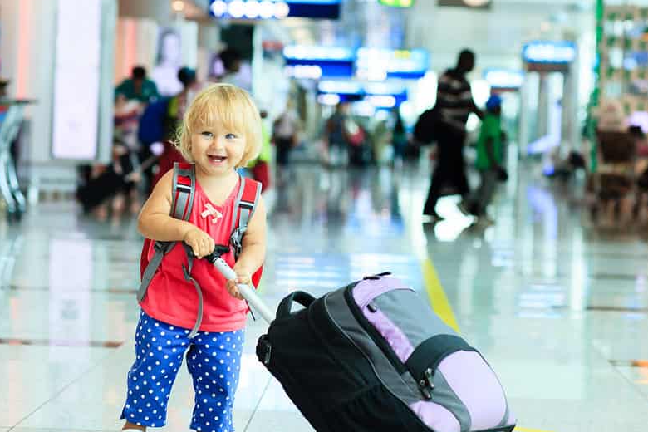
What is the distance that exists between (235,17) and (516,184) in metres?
12.8

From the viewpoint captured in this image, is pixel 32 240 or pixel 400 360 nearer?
pixel 400 360

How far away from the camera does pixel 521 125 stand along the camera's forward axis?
5900 centimetres

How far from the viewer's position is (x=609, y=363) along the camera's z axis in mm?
5259

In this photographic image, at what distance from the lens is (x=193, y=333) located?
11.1 ft

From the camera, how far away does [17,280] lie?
7.26 meters

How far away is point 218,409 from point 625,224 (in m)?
11.9

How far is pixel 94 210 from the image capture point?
46.0 ft

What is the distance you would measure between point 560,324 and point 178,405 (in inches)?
105

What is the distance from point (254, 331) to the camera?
5.77m

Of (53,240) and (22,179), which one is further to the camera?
(22,179)

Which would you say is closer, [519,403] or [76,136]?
[519,403]

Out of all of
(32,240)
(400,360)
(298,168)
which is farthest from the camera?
(298,168)

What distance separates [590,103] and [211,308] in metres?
22.2

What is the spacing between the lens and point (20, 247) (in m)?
9.27

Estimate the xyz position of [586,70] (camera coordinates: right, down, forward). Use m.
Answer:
(7.74, -4.29, 39.24)

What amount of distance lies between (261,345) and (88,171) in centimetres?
1421

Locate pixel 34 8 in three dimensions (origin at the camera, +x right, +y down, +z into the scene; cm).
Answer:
(-337, -241, 1547)

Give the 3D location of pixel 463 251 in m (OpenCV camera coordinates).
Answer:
(1.09, 0.28, 10.43)

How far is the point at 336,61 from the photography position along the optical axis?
4168 cm

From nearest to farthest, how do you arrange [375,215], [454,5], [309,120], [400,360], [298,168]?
[400,360] → [375,215] → [454,5] → [298,168] → [309,120]

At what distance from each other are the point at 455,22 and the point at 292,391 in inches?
1554

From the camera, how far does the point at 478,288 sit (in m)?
7.74
